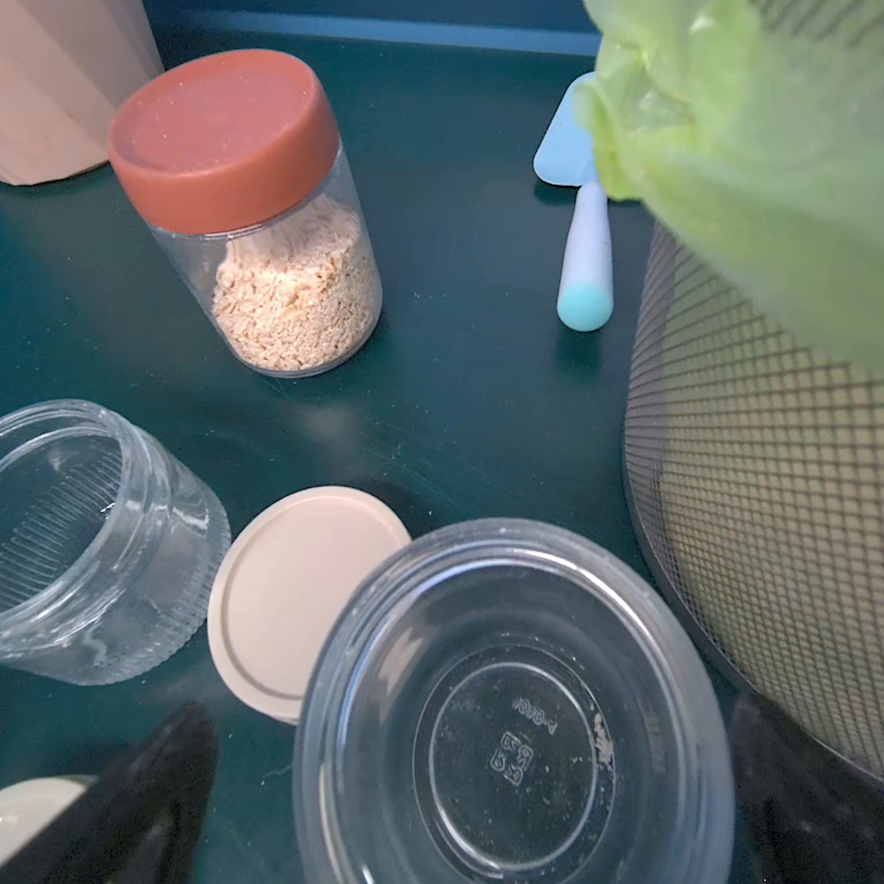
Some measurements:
1. To put the jar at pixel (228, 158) on the opposite side of the pale blue trowel in the camera's view, should it be moved left or right?
right
2. Assuming identical actual sizes, which would cover more pixels: the jar or the pale blue trowel?
the jar
3. If you walked around to the far side and faced the camera, would the jar be on your right or left relative to the pale blue trowel?
right
4. Suppose the beige lid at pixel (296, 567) gets flicked horizontally so it leaves the picture as soon as possible. Does it go left or right?
left
5. Would the beige lid sit on the right once the photo is rotated through 180 degrees?
yes
6. Adding atmospheric haze in post, where far objects fade toward gray, which of the beige lid or the pale blue trowel would fade more toward gray?
the pale blue trowel
